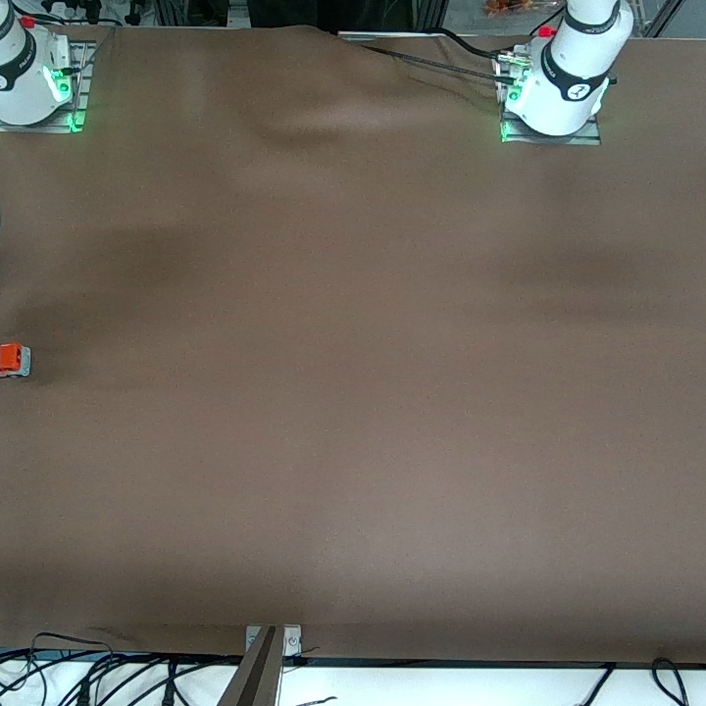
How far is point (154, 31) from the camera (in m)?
1.321
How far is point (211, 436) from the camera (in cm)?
105.8
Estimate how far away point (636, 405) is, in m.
1.076
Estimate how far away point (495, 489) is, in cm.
103.0
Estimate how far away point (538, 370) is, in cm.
109.4
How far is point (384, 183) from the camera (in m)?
1.211
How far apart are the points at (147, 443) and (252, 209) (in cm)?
47.1
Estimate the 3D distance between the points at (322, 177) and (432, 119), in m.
0.259
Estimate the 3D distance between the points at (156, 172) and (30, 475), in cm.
59.8
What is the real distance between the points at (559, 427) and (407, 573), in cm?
35.1
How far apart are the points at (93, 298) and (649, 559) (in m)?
1.011
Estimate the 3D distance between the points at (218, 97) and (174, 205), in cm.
24.6
